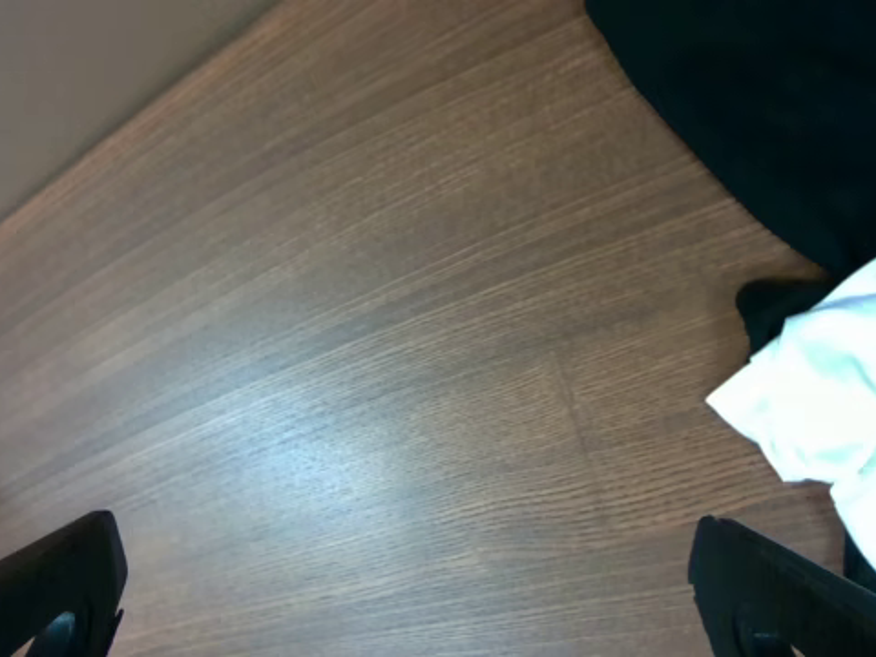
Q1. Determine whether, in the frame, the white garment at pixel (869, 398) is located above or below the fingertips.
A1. above

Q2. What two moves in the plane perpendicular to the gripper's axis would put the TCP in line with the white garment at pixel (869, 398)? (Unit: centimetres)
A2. right by 18.0 cm; down by 5.3 cm

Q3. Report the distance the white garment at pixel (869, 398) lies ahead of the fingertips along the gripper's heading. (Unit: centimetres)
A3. approx. 13.2 cm

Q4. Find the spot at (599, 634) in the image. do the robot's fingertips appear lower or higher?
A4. higher

